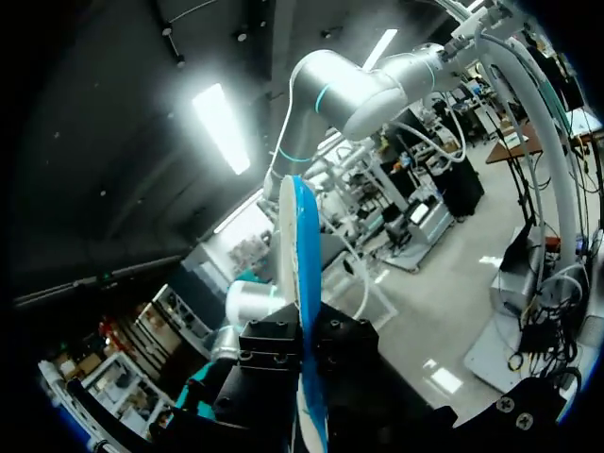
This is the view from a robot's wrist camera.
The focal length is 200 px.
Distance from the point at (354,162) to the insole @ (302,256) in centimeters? 174cm.
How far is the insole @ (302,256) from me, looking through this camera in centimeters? 9cm.
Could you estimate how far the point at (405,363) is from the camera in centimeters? 91cm.
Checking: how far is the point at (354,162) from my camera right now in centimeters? 166cm.
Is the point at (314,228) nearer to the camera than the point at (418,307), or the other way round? The point at (314,228).
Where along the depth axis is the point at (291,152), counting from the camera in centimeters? 41cm.
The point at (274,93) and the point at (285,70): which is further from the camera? The point at (274,93).
